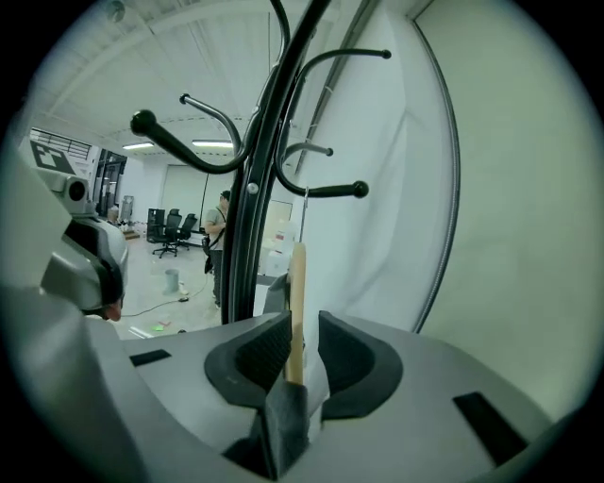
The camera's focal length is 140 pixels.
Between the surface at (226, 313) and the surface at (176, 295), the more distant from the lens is the surface at (176, 295).
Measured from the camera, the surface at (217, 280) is 1854 mm away.
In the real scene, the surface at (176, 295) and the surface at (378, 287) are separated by 2707 mm, point to point.
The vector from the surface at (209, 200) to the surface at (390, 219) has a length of 5150 mm.
